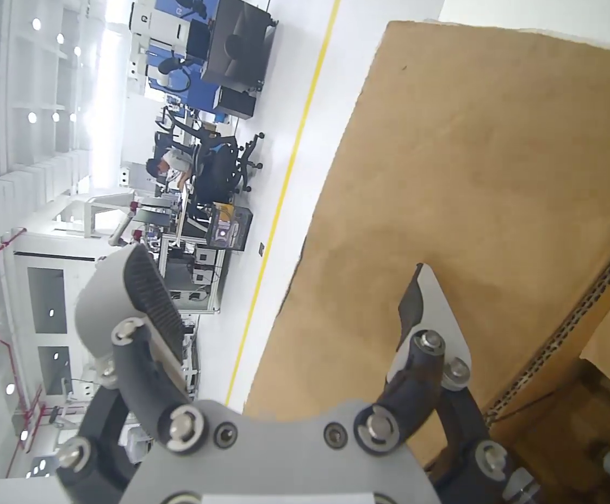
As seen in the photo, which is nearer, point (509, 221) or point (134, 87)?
point (509, 221)

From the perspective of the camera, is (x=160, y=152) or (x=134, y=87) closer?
(x=160, y=152)

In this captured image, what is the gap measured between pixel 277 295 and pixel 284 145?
1296 millimetres

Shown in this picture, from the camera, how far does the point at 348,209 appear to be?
0.423 ft

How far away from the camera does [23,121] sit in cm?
421.9

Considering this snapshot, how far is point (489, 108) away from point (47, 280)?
770.4 cm

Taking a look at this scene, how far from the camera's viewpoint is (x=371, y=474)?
58 mm

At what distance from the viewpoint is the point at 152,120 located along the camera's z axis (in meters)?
5.27

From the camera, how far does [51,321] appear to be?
5.41 meters

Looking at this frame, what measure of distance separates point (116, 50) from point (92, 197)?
11.027ft

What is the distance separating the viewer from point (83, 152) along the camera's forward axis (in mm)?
5668

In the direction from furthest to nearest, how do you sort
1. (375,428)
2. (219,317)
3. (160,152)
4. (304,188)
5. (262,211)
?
1. (219,317)
2. (160,152)
3. (262,211)
4. (304,188)
5. (375,428)

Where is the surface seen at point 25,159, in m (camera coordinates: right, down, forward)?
(-5.578, -1.854, 4.444)

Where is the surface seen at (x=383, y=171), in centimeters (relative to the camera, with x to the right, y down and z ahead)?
(3.5, -3.6, 11.8)

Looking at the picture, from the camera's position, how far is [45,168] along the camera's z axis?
448.8cm

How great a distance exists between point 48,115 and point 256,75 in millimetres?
5481

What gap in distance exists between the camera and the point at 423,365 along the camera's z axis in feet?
0.26

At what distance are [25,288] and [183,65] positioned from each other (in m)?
5.86

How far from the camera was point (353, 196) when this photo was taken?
12.6 centimetres

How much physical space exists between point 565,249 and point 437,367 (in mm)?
66

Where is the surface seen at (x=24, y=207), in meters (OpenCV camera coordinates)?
(-5.115, -0.813, 4.091)

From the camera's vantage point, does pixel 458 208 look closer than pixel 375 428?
No

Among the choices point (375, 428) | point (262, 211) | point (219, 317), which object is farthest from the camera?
point (219, 317)
